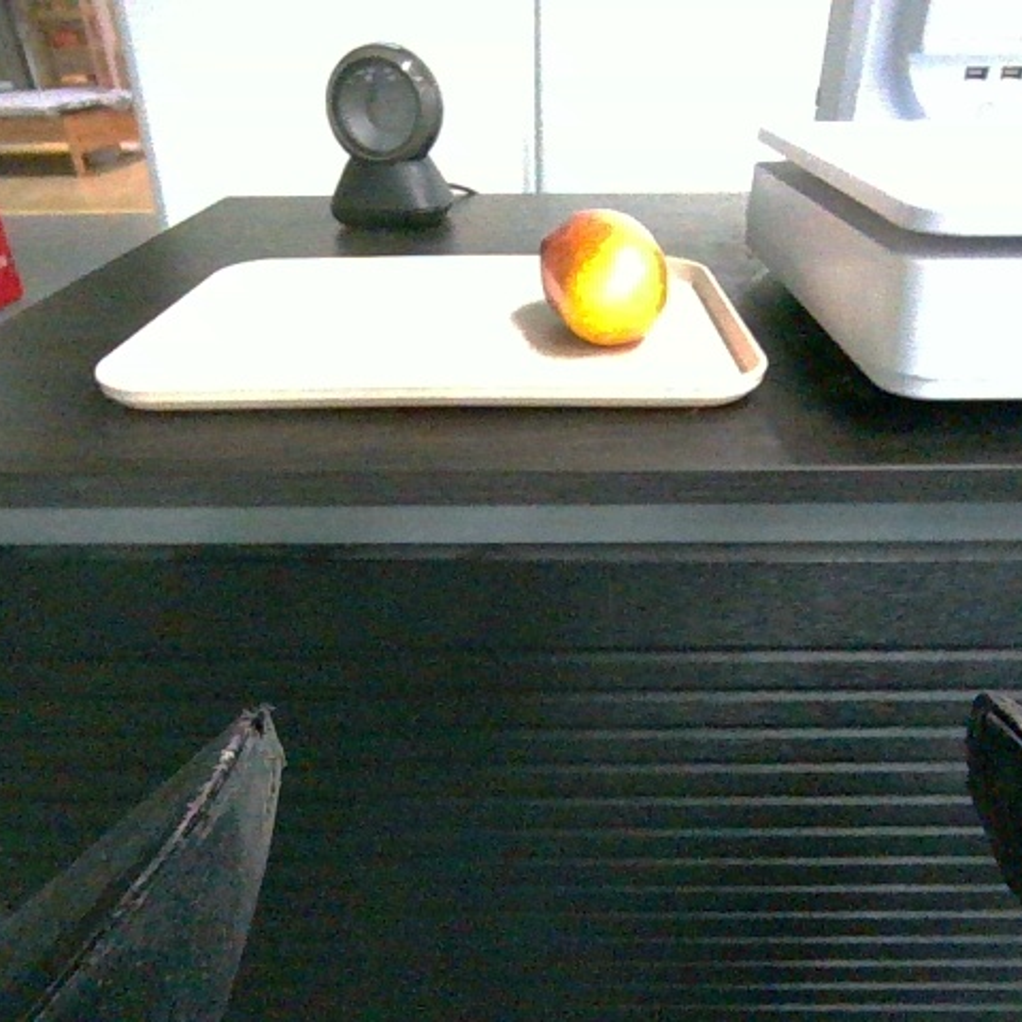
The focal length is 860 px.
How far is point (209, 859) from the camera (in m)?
0.076
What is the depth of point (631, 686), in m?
0.364
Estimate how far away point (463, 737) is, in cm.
37.5
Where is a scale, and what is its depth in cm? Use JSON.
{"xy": [988, 309], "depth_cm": 31.6}
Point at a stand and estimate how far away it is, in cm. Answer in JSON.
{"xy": [388, 135], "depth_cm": 67.5}
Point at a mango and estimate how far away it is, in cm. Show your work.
Location: (605, 275)
Endpoints: (559, 316), (654, 240)
Apparent size = √((654 - 559)² + (316 - 240)²) = 122 px
True size ≈ 6.0 cm
Depth = focal length · true size / apparent size = 860 · 6.0 / 122 = 42.3 cm
